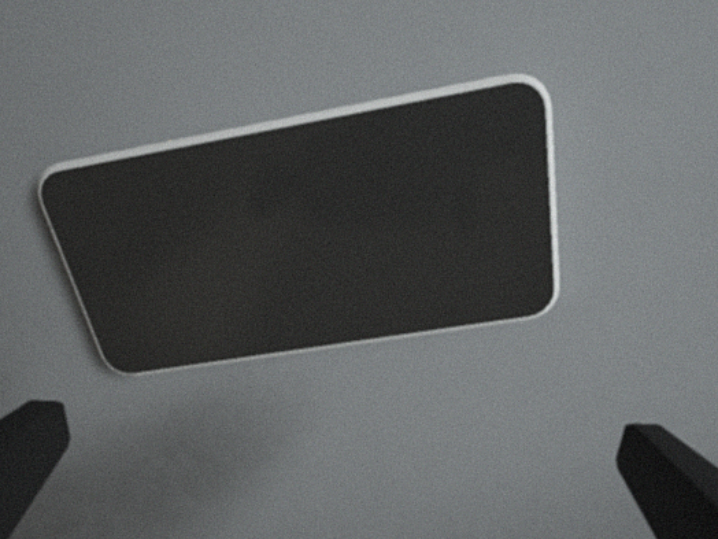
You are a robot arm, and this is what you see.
| camera-to-point at (674, 28) distance (centimeters) | 13.7 |
| viewer distance to the point at (588, 247) (centimeters) | 15.7 |
| estimated depth of the phone @ (315, 229) (centimeters) | 14.9 |
| the point at (685, 226) distance to camera (centimeters) | 15.5 |
| the point at (650, 128) camera range (centimeters) | 14.6 |
